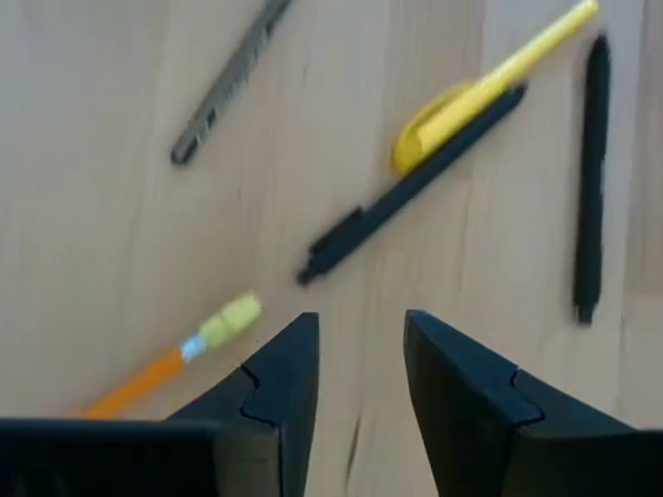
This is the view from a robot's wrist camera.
### How far does the camera sit from the spot at 78,442?
About 34 millimetres.

### What's the distance to the spot at 60,293 from the camera position?
About 159 millimetres.

### I need to know: is the spot at 62,118 over 300 millimetres from the camera? Answer yes or no.
No.

